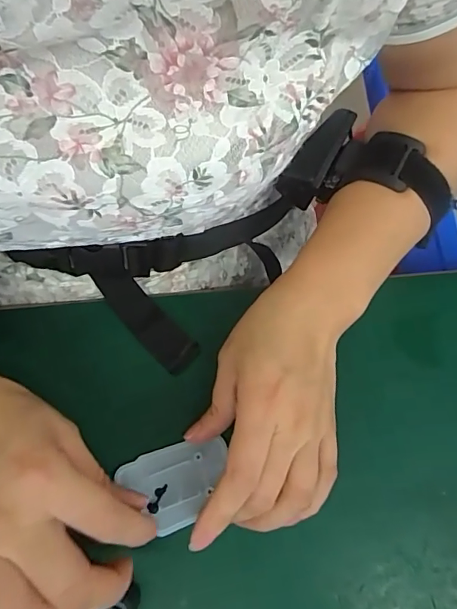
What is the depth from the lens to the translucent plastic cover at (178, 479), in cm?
27.6
